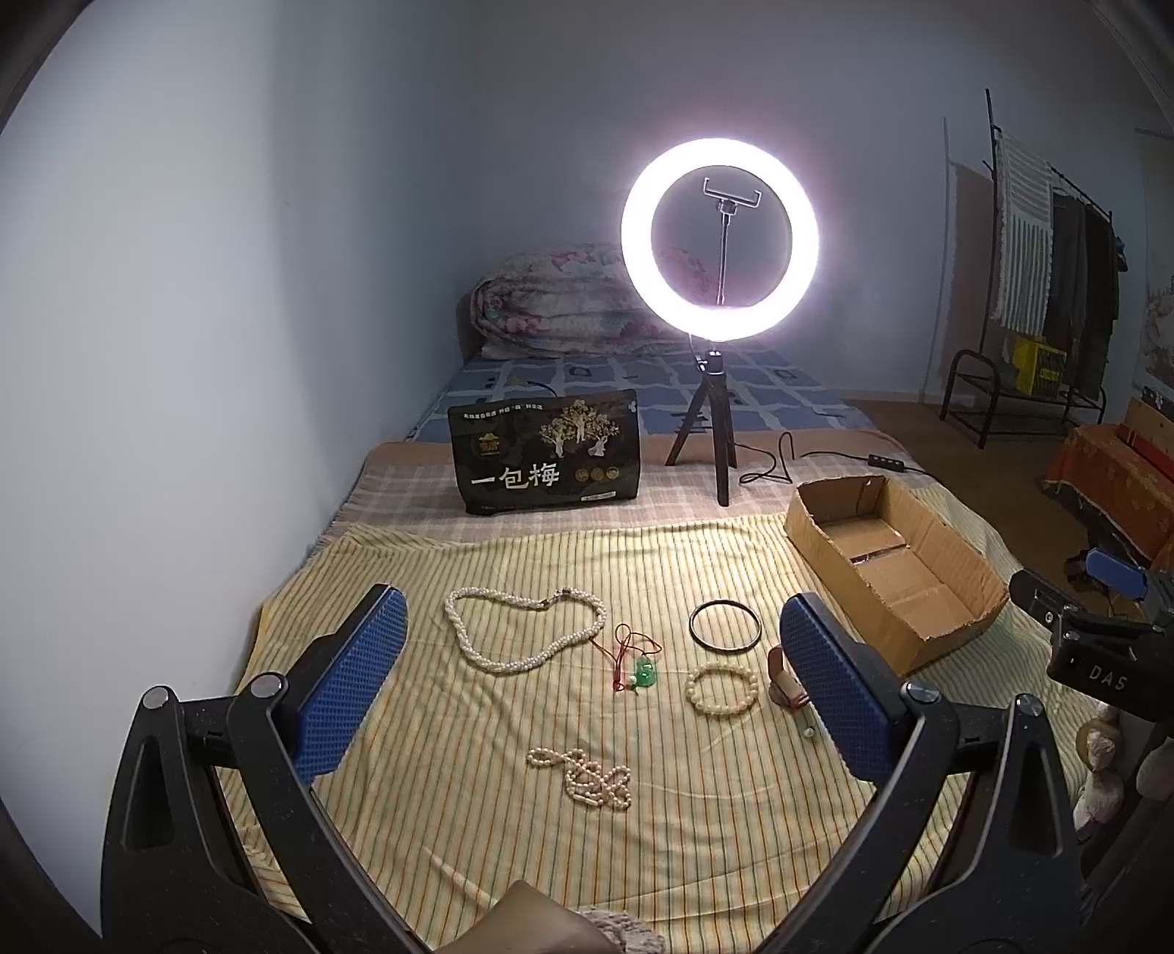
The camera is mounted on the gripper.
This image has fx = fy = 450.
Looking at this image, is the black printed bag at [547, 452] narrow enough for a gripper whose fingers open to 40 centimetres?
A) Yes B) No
A
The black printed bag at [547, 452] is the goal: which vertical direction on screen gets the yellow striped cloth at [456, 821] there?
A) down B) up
B
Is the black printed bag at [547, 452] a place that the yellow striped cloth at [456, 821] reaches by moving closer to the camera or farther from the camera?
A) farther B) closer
A
